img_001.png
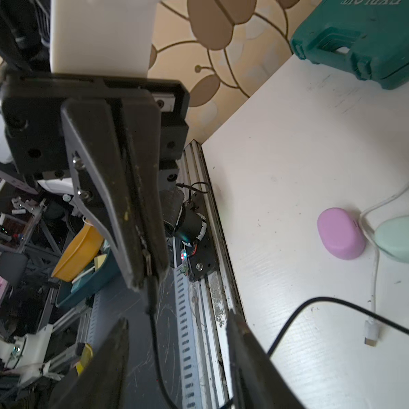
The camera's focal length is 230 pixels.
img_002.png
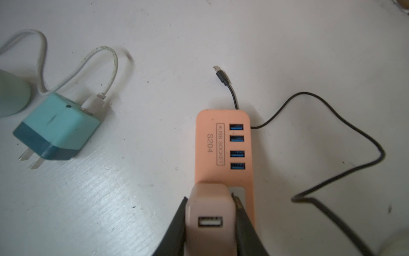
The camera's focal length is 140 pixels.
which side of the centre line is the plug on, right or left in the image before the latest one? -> right
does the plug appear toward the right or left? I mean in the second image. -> left
